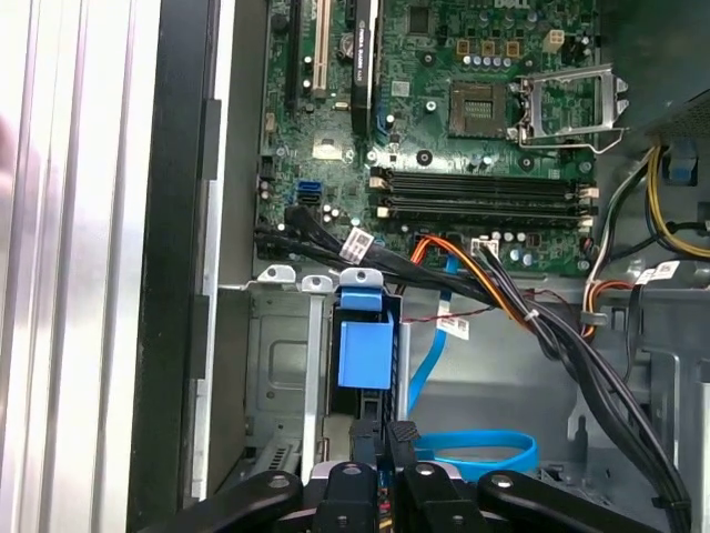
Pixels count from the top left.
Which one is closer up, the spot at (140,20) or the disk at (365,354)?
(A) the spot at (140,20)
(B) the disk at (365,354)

B

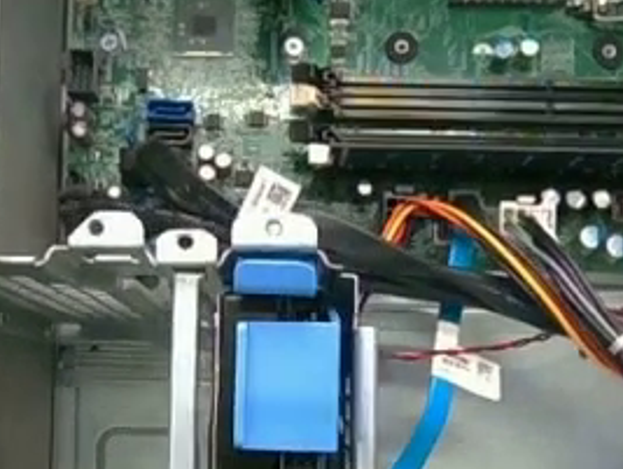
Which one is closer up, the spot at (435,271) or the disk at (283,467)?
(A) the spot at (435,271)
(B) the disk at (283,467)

B

